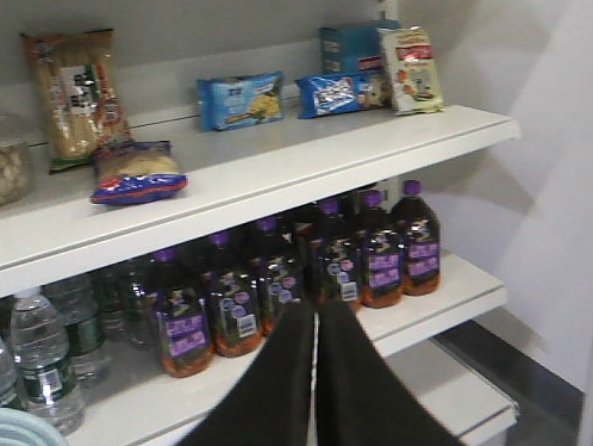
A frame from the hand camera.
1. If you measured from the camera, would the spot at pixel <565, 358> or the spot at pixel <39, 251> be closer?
The spot at pixel <39, 251>
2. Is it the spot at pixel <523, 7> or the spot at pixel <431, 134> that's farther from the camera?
The spot at pixel <523, 7>
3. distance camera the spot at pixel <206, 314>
88cm
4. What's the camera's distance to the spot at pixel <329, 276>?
94cm
